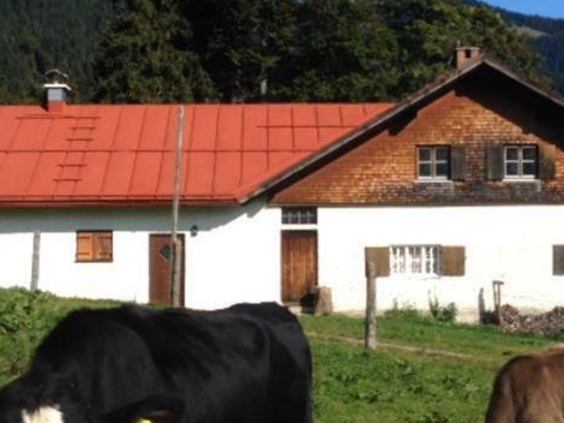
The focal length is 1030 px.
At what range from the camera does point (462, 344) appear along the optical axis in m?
22.1

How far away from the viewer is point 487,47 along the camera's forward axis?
163 ft

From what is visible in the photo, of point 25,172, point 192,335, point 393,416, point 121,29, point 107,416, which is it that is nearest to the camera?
point 107,416

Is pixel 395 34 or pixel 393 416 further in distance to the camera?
pixel 395 34

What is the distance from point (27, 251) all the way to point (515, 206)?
13.3 meters

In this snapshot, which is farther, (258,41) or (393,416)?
(258,41)

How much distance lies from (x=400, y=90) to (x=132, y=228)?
22509mm

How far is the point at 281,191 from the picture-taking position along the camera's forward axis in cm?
2804

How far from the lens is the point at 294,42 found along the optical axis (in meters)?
47.8

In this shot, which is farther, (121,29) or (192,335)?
(121,29)

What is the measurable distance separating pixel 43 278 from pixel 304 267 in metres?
6.95

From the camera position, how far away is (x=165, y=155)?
96.0ft

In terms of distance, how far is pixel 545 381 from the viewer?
9798 mm

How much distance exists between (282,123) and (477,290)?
26.6 ft

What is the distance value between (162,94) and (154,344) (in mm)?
40810

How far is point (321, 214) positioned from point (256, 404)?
22526 mm

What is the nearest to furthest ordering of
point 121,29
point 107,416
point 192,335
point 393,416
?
1. point 107,416
2. point 192,335
3. point 393,416
4. point 121,29

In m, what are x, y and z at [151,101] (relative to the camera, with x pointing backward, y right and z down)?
(-44.96, -5.71, -4.82)

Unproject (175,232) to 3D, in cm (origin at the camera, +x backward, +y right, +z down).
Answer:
(-2401, -248, 48)

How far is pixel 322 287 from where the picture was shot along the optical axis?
27606 millimetres

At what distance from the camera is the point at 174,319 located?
18.6 feet

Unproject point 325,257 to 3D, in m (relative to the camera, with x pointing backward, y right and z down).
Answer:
(-28.02, 1.19, 1.25)

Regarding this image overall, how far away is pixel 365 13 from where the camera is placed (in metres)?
47.5
